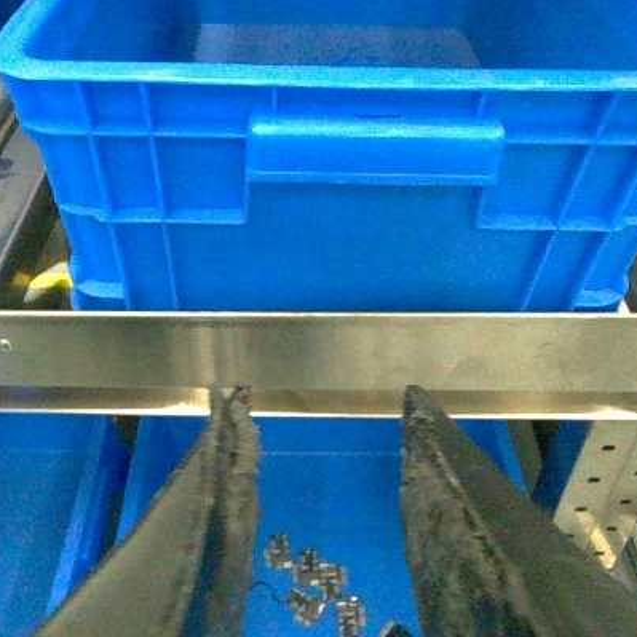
Prompt: Along the line the hand is pointing, how far ahead of the fingertips does the blue box @ [318, 90] lie? Answer in a sentence.
Response: I'd say 17.9 cm.

